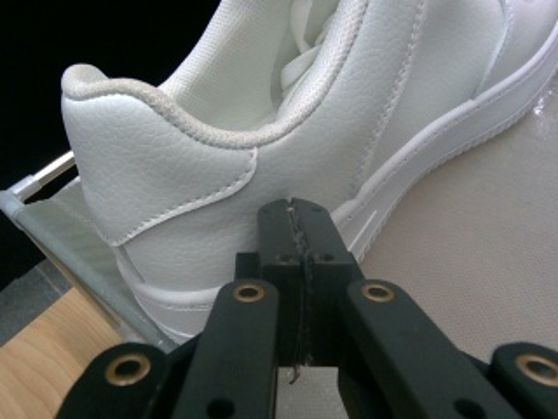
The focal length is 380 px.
(1) I want the depth gap: how far behind point 107,301 is point 518,86? I need it in metres.
Solution: 0.025 m
(2) I want the depth gap: how far behind point 314,252 is point 436,96? I need it in metres.
Solution: 0.070 m
(3) I want the depth gap: how far behind point 435,355 is point 28,280? I need it in metres.
Solution: 1.105 m
(4) Need depth of point 415,318 from the camera. I need it in metres.
Solution: 0.066 m
(5) Measure how far point 415,318 and point 28,280 are from each other. I need it in metres.
Solution: 1.388 m
(6) how far point 436,96 from point 314,252
I need it in metres.
Solution: 0.103 m
